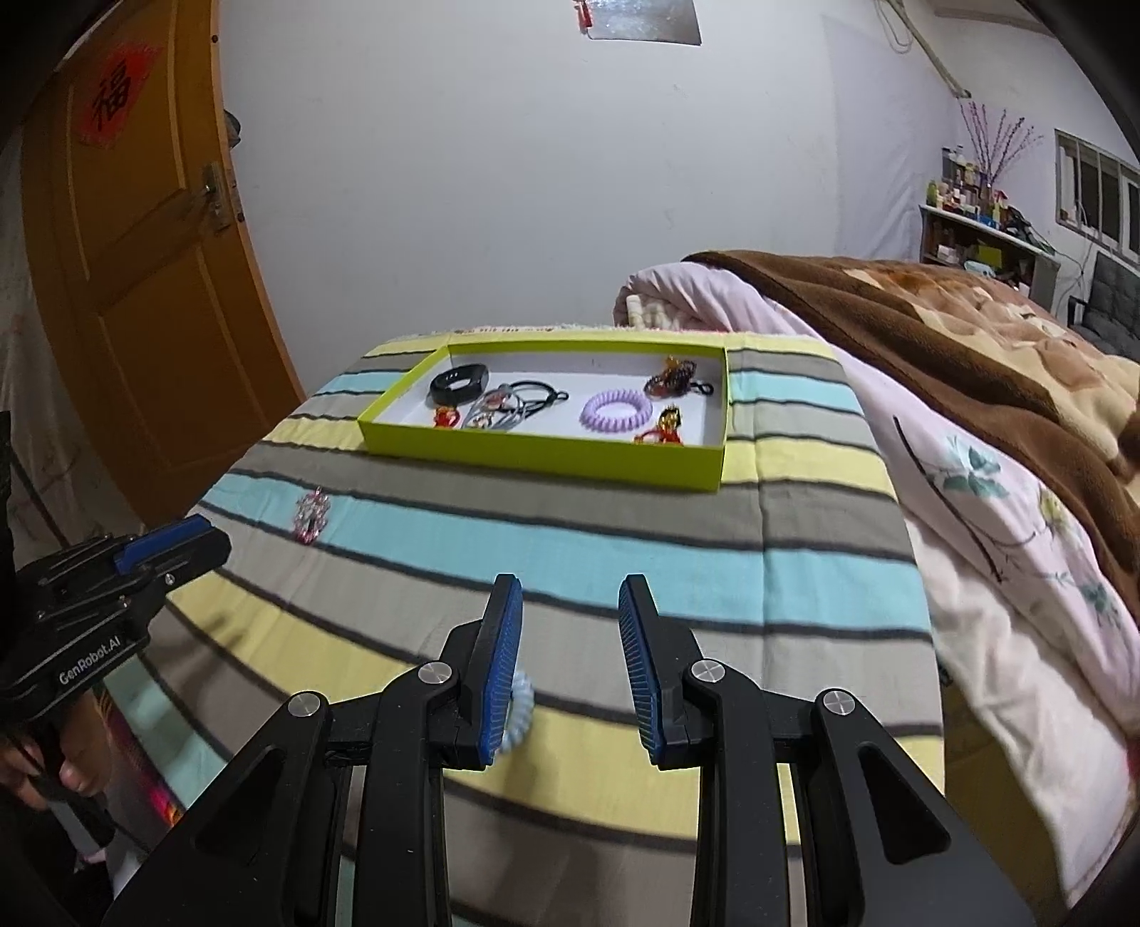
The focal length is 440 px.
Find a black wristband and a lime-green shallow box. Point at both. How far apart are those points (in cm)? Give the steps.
Black wristband: at (453, 393), depth ~ 37.0 cm
Lime-green shallow box: at (548, 442), depth ~ 27.2 cm
Offset in the image plane ~ 10.2 cm
Depth offset = 37.0 - 27.2 = 9.8 cm
Straight-line distance = sqrt(offset in the image plane**2 + depth offset**2) = sqrt(10.2**2 + 9.8**2) = 14.1 cm
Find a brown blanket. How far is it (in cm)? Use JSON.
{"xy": [912, 304], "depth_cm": 51.3}
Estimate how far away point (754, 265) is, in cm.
61.1
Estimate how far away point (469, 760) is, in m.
0.065
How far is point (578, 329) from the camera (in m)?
0.489
